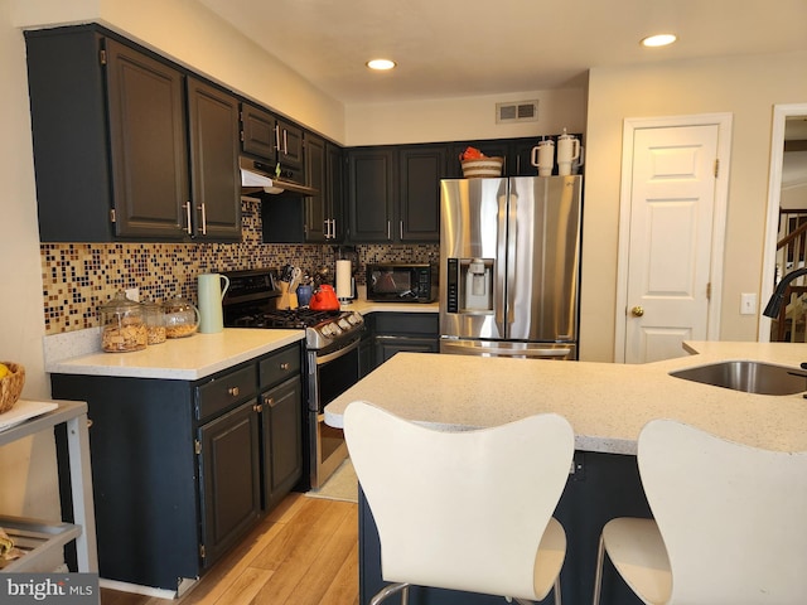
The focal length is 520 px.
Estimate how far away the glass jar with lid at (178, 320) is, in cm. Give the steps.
Edges: (179, 296), (179, 338)
True size ≈ 19.9 cm
Apparent size = 338 − 296 = 42 px
Distance from the camera = focal length × true size / apparent size = 520 × 19.9 / 42 = 246.4 cm
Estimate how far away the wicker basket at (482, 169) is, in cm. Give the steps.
Edges: (461, 168), (503, 167)
True size ≈ 28.2 cm
Apparent size = √((503 − 461)² + (168 − 167)²) = 42 px
Distance from the camera = focal length × true size / apparent size = 520 × 28.2 / 42 = 349.1 cm
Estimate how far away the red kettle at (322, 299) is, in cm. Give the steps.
Edges: (309, 303), (340, 303)
True size ≈ 19.9 cm
Apparent size = 340 − 309 = 31 px
Distance from the camera = focal length × true size / apparent size = 520 × 19.9 / 31 = 333.8 cm
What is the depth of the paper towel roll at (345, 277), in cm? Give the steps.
Edges: (343, 259), (344, 300)
True size ≈ 31.5 cm
Apparent size = √((344 − 343)² + (300 − 259)²) = 41 px
Distance from the camera = focal length × true size / apparent size = 520 × 31.5 / 41 = 399.5 cm
